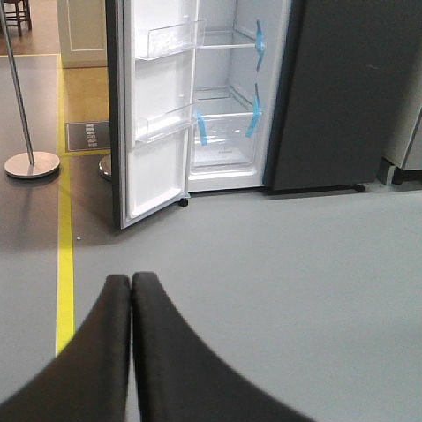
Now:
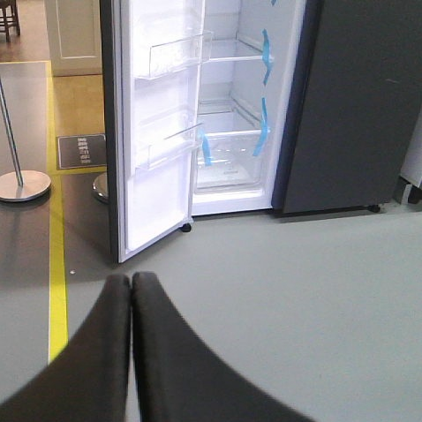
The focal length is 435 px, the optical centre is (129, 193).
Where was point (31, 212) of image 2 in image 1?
[41, 187]
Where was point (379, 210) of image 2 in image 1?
[364, 189]
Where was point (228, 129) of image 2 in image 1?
[223, 112]
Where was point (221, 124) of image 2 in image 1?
[218, 109]
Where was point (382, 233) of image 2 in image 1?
[365, 209]
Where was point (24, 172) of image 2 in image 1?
[35, 153]
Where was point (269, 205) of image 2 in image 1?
[261, 183]
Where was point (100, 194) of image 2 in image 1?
[105, 173]
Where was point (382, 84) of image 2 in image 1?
[364, 69]
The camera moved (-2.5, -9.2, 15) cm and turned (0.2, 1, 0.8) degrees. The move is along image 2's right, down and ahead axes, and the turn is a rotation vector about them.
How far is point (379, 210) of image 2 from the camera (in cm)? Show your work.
In image 1: (364, 189)
Lens distortion: small
Without the rotation = (364, 189) rotated by (-0.2, -1, -0.8) degrees = (354, 187)
Disparity in x = 354 - 379 = -25 px
Pixels from centre = 354 - 129 = 225 px
Depth = (focal length * move right - pixels from centre * move ahead) / disparity = (435 * (-2.5) - 225 * 15) / (-25) = (-1087.5 - 3375) / (-25) = -4462.5 / (-25) = 178.5 cm
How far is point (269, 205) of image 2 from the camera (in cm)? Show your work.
In image 1: (261, 183)
Lens distortion: small
Without the rotation = (261, 183) rotated by (-0.2, -1, -0.8) degrees = (253, 183)
Disparity in y = 183 - 205 = -22 px
Pixels from centre = 183 - 193 = -10 px
Depth = (focal length * move down - pixels from centre * move ahead) / disparity = (435 * (-9.2) - (-10) * 15) / (-22) = (-4002 - (-150)) / (-22) = -3852 / (-22) = 175.1 cm
